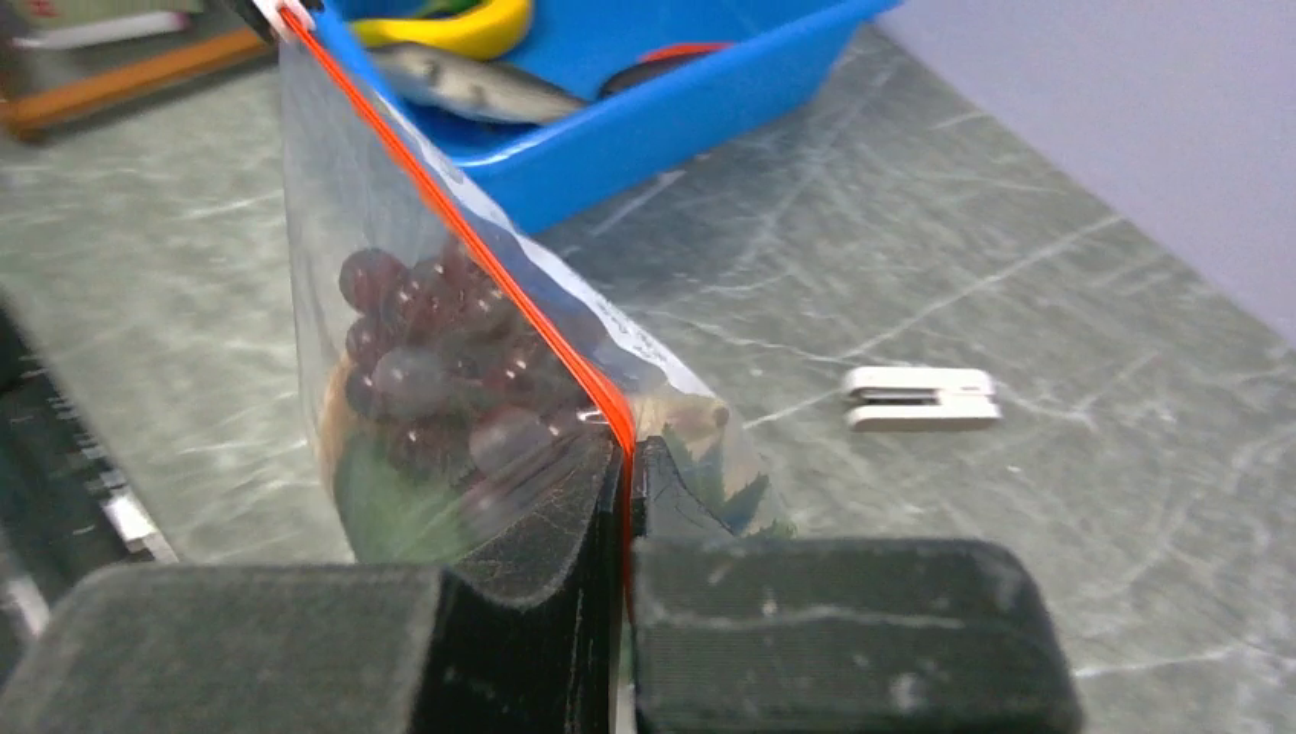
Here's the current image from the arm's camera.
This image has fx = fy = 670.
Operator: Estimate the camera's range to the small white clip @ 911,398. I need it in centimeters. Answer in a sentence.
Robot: From the lens, the small white clip @ 911,398 is about 45.0 centimeters away.
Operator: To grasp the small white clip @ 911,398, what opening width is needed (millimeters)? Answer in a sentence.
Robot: The small white clip @ 911,398 is approximately 43 millimeters in width.
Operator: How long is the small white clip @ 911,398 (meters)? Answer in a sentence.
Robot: Judging from the image, the small white clip @ 911,398 is about 0.098 meters long.
